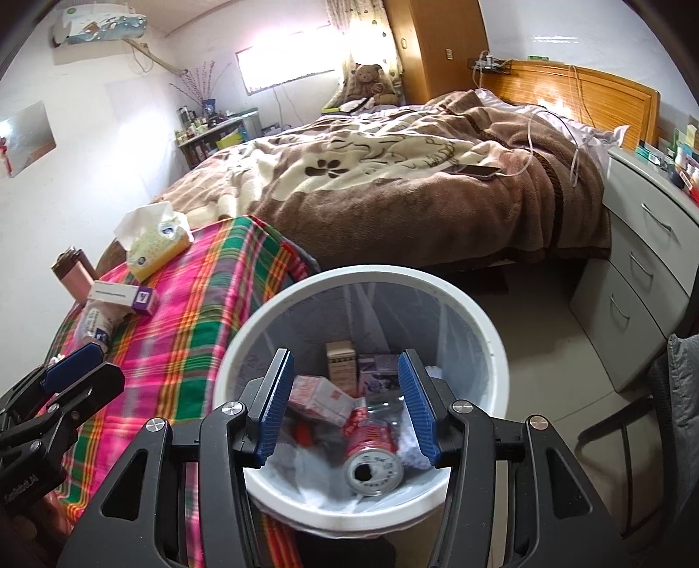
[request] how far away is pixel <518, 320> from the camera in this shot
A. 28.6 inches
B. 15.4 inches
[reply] A
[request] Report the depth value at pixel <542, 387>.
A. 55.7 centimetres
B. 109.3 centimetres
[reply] A
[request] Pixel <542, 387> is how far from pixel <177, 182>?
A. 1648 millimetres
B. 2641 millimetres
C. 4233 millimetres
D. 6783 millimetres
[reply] A
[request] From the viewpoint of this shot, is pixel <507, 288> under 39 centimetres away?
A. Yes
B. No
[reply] B
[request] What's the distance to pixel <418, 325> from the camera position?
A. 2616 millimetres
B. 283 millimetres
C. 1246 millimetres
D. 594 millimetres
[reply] B
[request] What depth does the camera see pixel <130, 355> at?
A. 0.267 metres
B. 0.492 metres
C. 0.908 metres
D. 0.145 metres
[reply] A
